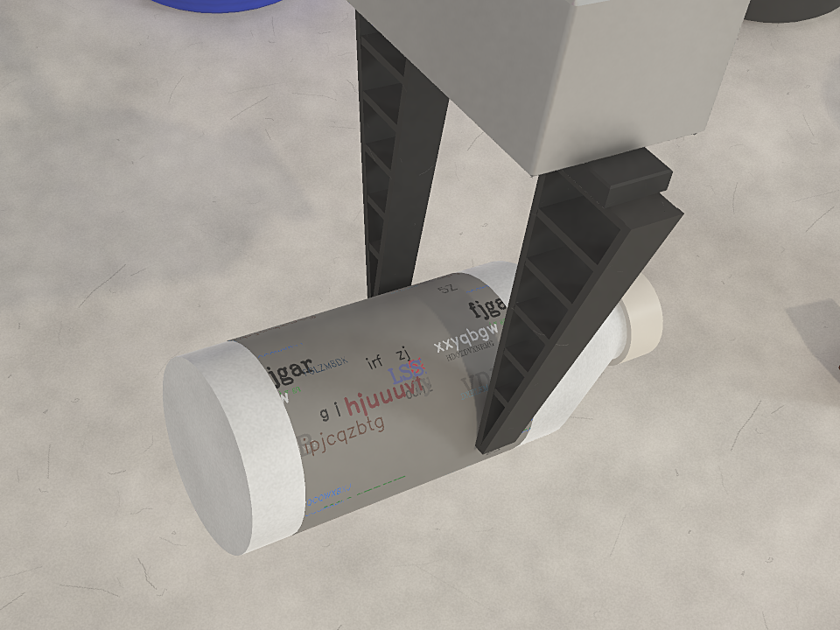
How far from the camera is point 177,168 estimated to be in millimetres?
617

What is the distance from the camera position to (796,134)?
2.121 ft

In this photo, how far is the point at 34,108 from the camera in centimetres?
64.1

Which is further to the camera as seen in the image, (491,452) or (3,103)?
(3,103)

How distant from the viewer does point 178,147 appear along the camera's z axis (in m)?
0.626

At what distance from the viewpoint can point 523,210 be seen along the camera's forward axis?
1.989 ft

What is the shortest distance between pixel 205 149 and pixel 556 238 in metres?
0.359

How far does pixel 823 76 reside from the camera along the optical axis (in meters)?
0.676

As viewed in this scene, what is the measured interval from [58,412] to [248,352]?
0.230m

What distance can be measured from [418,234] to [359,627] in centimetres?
17.6

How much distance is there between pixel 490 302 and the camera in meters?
0.351

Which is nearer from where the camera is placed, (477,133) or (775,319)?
(775,319)

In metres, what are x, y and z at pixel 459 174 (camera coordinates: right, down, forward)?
(0.020, -0.069, 0.620)

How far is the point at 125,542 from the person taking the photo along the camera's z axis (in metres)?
0.487

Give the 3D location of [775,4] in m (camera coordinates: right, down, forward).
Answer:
(0.195, -0.170, 0.689)

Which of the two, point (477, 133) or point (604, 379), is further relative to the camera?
point (477, 133)

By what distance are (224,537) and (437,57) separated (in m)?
0.142
